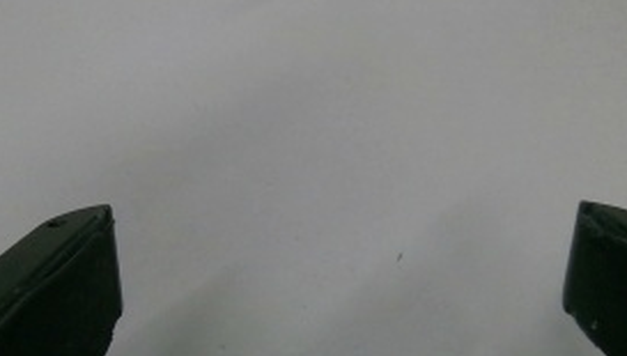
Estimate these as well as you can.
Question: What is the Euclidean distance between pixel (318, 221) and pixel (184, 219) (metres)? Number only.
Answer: 0.036

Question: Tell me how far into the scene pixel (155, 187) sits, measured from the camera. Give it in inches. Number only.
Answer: 5.5

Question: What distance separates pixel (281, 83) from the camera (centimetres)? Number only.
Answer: 16.1

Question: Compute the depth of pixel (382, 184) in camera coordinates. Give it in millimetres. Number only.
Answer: 141

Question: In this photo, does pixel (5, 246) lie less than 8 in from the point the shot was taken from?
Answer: yes

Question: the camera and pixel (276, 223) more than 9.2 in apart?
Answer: no

